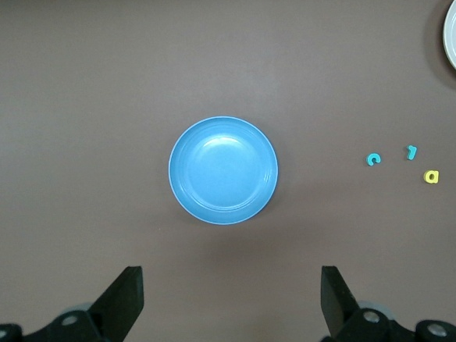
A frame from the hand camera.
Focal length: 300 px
How far sideways must you move the gripper to be aligned with the blue plate at [222, 165]?
Answer: Roughly 4.5 cm left.
In the end effector frame, what up/down move lines me up with the blue plate at [222, 165]?
Answer: The blue plate at [222, 165] is 1.2 cm up.
Question for the scene: gripper goes 82 cm ahead in its facing direction — is the blue plate at [222, 165] still beyond it?
Answer: no
